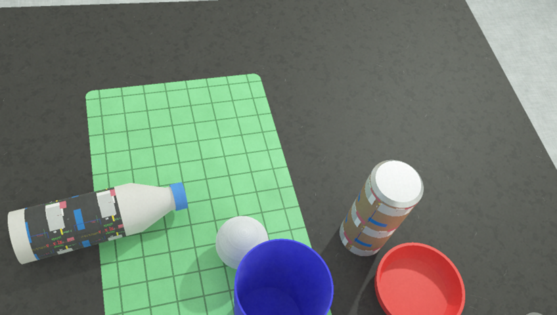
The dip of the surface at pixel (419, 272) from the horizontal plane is 0°.
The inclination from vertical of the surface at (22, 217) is 74°.
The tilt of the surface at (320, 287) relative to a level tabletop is 86°.
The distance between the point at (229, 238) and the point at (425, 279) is 23.0cm.
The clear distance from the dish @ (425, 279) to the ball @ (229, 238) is 12.1cm.
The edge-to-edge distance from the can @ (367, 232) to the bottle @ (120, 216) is 17.6cm.
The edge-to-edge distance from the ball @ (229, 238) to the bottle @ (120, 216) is 4.4cm.
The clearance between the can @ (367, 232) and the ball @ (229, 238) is 8.9cm.
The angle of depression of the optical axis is 57°.
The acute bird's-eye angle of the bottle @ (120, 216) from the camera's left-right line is 21°.
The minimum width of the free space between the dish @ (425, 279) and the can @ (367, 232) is 0.9cm.
